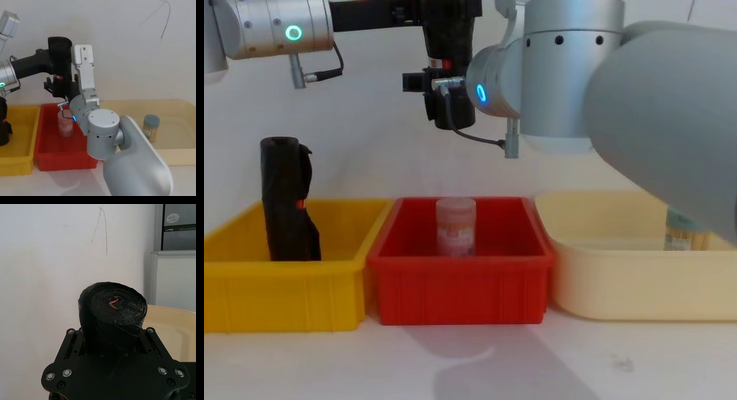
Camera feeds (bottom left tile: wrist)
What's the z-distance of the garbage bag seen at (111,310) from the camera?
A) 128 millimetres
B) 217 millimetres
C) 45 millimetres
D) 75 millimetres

A

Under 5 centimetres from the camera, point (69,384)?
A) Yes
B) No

B

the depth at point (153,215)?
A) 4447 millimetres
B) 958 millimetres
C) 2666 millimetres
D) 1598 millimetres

B

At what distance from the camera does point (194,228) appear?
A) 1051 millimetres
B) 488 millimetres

A

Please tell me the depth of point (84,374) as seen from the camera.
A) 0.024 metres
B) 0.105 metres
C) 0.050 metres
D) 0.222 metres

B

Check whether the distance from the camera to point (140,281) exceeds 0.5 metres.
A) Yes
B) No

A

